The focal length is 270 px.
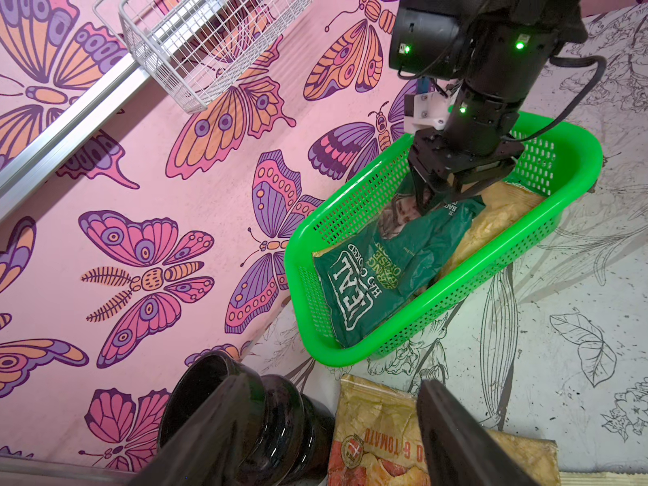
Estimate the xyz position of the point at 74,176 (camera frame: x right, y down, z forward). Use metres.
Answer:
(-0.324, -0.082, 0.367)

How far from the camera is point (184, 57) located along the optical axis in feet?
1.197

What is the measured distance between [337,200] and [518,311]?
286 millimetres

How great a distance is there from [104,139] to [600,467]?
608 mm

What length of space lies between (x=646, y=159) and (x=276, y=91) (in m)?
0.501

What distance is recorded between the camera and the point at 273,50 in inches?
17.03

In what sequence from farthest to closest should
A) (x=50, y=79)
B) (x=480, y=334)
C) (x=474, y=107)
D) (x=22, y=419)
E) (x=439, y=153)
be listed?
(x=22, y=419)
(x=50, y=79)
(x=480, y=334)
(x=439, y=153)
(x=474, y=107)

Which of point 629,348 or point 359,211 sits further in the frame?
point 359,211

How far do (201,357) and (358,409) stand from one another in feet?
0.610

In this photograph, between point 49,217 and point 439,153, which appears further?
point 49,217

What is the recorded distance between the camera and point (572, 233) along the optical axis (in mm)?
305

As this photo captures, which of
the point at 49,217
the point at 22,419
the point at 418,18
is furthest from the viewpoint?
the point at 22,419

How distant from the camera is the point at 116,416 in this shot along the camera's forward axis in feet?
1.573

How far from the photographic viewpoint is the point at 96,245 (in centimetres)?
39.9

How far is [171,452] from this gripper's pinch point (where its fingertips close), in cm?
5.2

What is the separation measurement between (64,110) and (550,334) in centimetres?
60.2

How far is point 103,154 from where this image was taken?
1.229 ft

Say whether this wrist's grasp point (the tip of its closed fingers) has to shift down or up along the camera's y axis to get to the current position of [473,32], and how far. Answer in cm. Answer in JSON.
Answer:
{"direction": "up", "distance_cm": 19.5}

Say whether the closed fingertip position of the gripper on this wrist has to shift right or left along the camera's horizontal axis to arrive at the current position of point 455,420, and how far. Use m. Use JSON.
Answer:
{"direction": "right", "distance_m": 0.032}

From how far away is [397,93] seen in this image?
563 mm

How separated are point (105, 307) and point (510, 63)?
56.1 centimetres

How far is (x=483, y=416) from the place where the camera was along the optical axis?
26.7 centimetres

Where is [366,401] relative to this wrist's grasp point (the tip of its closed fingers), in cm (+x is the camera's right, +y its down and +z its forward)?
(4.7, 12.7, 22.9)

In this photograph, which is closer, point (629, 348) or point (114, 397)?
point (629, 348)

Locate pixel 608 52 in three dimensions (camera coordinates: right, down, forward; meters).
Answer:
(0.455, -0.284, 0.411)

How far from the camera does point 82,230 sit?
15.21 inches

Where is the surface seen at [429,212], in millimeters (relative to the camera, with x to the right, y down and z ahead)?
(130, -36, 328)
